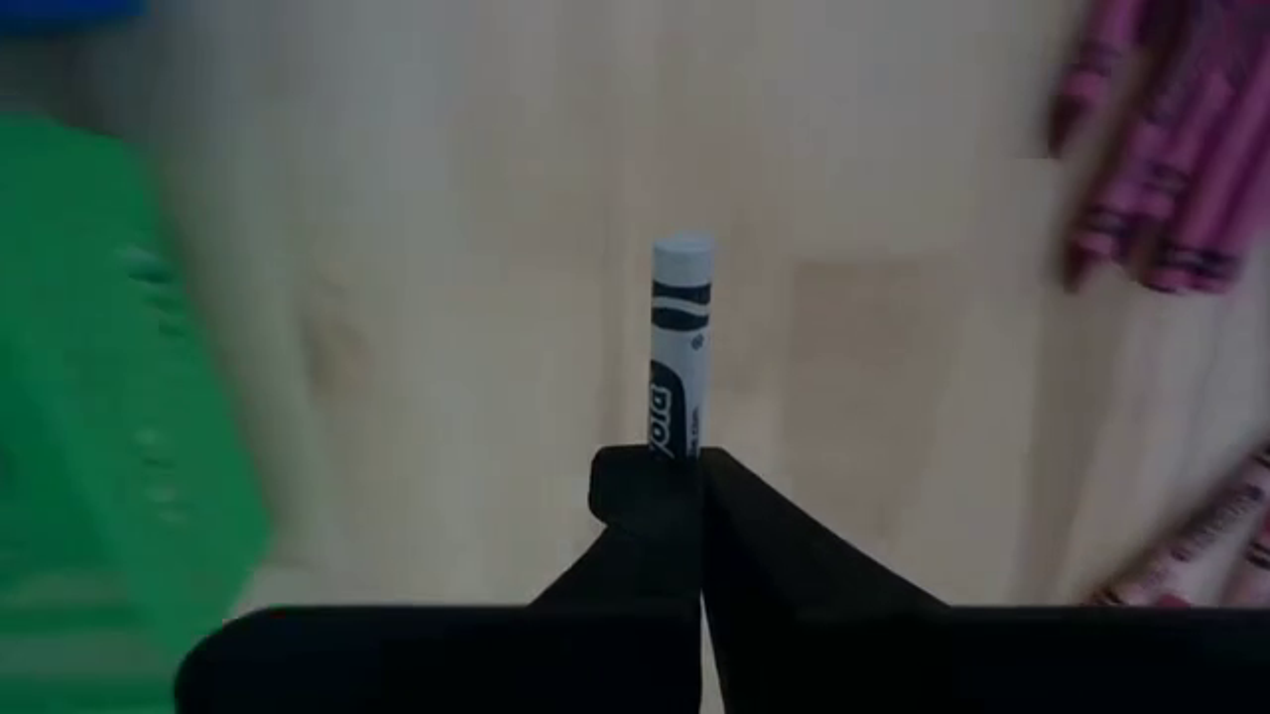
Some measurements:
### Seen in the photo, is the grey crayon positioned left or right of the green tray seen at (100, 357)?
[a] right
[b] left
a

### Does moving the green tray seen at (100, 357) to where the grey crayon is mean moving it farther from the camera or closer to the camera?
[a] closer
[b] farther
a

